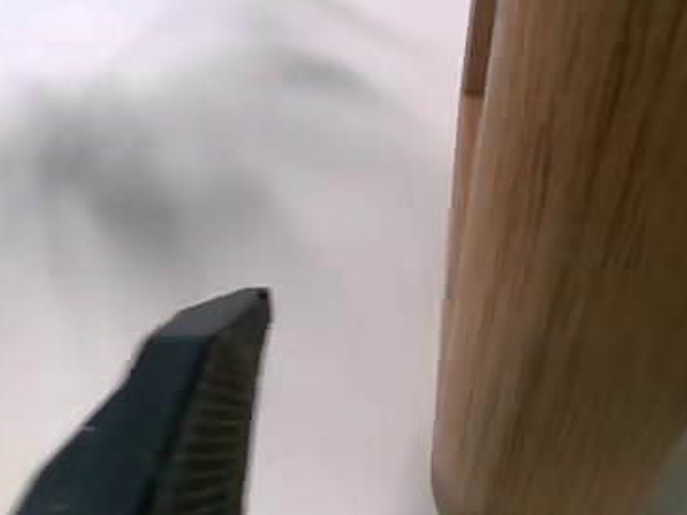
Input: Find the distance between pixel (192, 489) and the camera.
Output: Around 6.8 cm.
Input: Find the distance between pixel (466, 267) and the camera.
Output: Around 8.5 cm.
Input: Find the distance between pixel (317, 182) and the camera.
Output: Around 23.0 cm.
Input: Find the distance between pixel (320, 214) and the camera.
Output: Around 21.8 cm.
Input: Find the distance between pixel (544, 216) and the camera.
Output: Around 7.0 cm.
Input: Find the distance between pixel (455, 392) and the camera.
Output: Around 10.2 cm.
